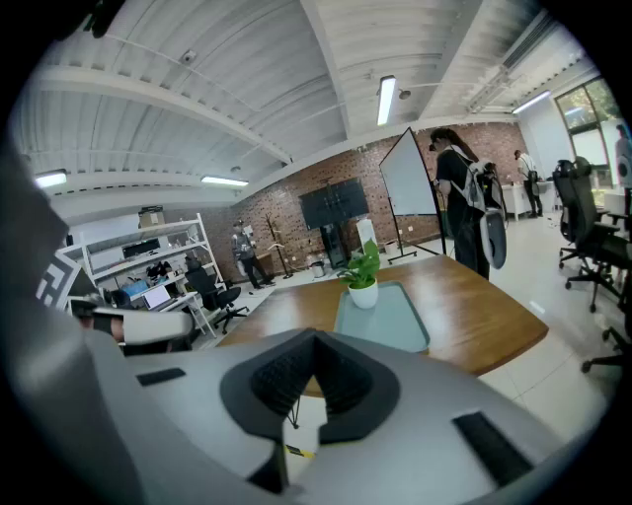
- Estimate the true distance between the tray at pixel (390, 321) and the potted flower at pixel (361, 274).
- About 0.17m
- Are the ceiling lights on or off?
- Switched on
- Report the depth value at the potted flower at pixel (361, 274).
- About 0.47m
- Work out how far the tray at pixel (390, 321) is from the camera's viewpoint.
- About 0.39m
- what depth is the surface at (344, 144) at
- About 3.05m
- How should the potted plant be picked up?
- Grip the pot gently by its sides and keep it level, without crushing the leaves.
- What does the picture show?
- A wide view from a gripper shows a wooden table with a green potted plant on a tray, in a brick-walled workspace with people, office chairs, shelves and a whiteboard.
